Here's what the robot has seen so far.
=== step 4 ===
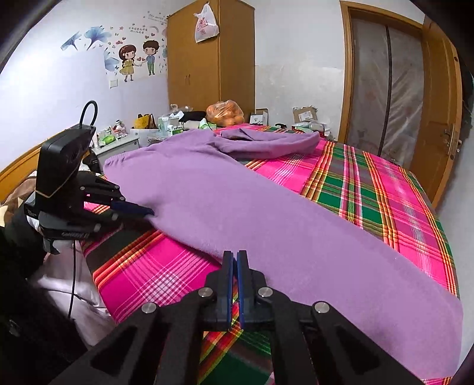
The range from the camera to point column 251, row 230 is 19.8cm.
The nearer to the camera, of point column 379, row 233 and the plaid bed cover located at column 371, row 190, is point column 379, row 233.
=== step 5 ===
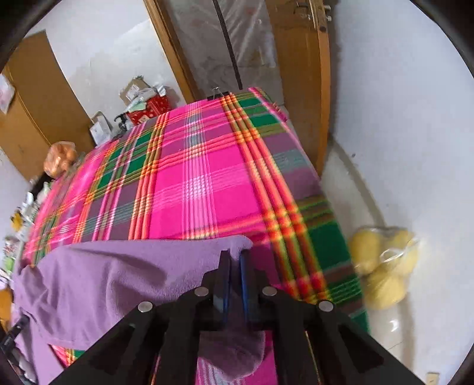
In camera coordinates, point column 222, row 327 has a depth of 6.5cm.
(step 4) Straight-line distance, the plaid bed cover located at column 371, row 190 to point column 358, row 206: 9.2cm.
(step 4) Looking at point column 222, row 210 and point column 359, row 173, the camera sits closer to point column 222, row 210.
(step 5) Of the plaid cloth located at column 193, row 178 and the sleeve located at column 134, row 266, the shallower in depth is the sleeve.
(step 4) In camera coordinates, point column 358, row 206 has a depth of 25.1cm.
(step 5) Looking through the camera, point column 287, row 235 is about 14.5cm away.
